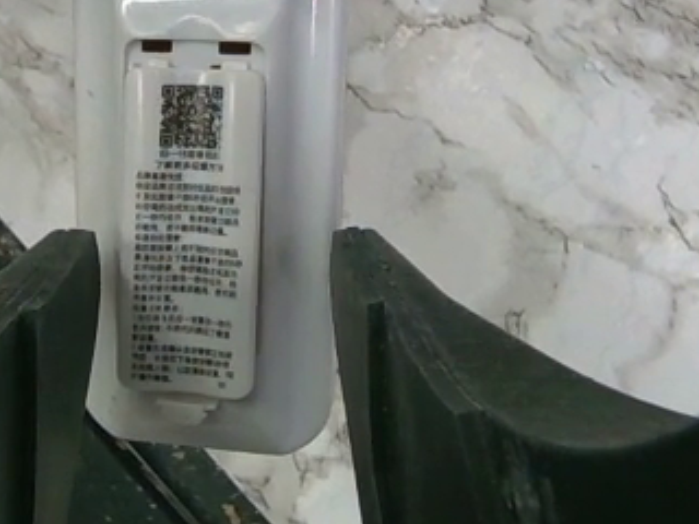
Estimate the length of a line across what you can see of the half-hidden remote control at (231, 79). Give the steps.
Real span ≈ 4.6 cm
Endpoints: (77, 73), (341, 84)
Span in the image = √((341 - 77)² + (84 - 73)²) = 264 px
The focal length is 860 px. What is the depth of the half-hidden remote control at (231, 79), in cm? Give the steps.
Distance = focal length · real span / span in the image = 860 · 4.6 / 264 = 15.0 cm
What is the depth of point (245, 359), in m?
0.147
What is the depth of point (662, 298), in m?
0.309
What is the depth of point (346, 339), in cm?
13.1
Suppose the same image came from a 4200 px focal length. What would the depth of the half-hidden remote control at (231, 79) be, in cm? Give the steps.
Distance = focal length · real span / span in the image = 4200 · 4.6 / 264 = 73.2 cm
